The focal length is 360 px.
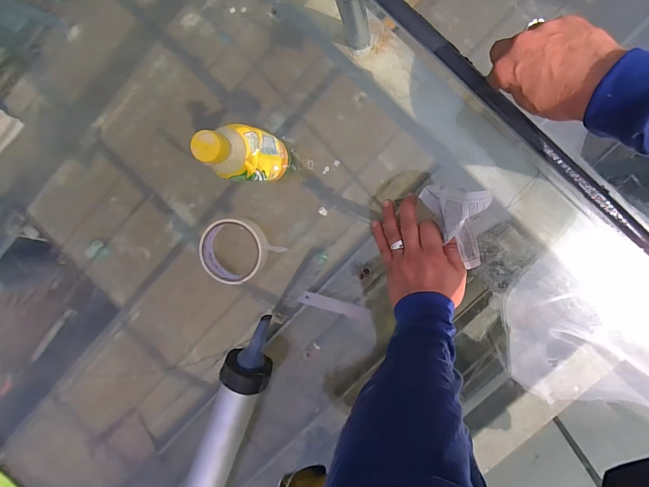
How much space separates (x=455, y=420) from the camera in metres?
0.282

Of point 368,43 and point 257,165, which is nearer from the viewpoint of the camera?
point 257,165

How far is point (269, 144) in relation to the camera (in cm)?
43.4

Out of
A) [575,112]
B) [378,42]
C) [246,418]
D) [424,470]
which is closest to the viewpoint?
[424,470]

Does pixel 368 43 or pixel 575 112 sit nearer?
pixel 575 112

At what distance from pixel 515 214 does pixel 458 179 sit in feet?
0.460

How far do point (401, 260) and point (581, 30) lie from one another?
11.37 inches

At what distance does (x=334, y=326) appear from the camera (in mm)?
1443

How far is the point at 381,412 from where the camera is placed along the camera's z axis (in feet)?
0.927

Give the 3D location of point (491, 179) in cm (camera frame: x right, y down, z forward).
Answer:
(35.5, -13.7, 72.5)

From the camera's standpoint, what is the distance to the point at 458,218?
0.397 meters

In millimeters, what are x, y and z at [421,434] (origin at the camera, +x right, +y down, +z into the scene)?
(72, 139, 268)

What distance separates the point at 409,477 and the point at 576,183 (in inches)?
15.35

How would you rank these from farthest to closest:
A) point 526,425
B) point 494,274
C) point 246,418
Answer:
point 526,425 > point 246,418 > point 494,274

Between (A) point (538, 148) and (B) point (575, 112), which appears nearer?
(B) point (575, 112)

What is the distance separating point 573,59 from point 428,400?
0.302m

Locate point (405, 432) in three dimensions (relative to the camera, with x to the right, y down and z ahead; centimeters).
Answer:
(6.1, 13.7, 26.8)

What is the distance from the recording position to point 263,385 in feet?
1.658

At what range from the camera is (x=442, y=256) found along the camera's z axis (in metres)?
0.427

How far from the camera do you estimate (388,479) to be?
233 millimetres

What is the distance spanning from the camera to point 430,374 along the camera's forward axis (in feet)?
1.082

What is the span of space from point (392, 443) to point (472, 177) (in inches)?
24.43

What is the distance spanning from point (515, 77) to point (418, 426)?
0.302 m
